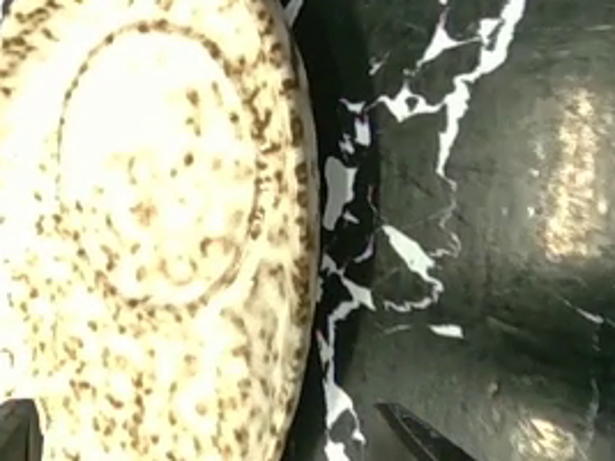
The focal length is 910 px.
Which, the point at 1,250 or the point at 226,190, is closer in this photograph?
the point at 226,190

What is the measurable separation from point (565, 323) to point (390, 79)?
56 millimetres

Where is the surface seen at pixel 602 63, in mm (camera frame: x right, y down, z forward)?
(47, -27, 155)

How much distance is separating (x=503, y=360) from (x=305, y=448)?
0.169 ft

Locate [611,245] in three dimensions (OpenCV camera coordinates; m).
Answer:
(0.050, 0.003, 0.156)

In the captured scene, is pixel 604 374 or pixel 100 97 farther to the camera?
pixel 100 97

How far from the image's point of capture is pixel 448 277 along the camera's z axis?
0.174m

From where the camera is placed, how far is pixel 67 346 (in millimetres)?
231

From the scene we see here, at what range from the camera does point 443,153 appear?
172 millimetres

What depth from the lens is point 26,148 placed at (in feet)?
0.744

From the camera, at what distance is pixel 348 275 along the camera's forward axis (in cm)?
18.6

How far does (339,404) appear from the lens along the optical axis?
0.624ft

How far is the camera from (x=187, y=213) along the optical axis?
202 millimetres

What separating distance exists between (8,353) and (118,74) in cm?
8.8

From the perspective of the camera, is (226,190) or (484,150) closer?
(484,150)

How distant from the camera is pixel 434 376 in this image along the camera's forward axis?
0.581ft

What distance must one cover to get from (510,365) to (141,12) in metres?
0.110
